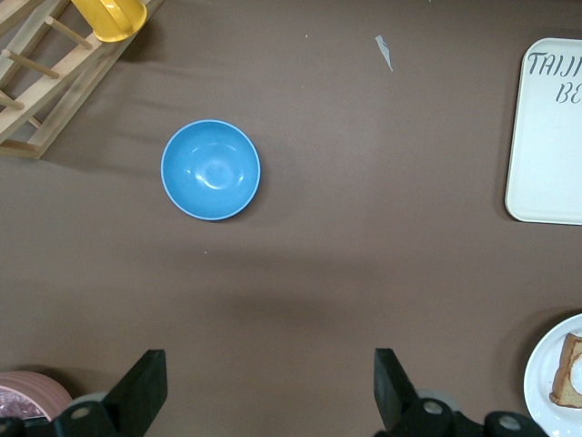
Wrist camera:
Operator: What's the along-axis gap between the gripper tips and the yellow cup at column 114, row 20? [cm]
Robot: 27
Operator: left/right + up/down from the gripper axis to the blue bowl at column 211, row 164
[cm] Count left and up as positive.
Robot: [11, 12]
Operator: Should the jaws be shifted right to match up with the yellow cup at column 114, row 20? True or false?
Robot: false
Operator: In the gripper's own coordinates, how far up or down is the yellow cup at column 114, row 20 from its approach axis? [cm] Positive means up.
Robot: 28
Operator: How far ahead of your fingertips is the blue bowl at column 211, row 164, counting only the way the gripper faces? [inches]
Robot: 14
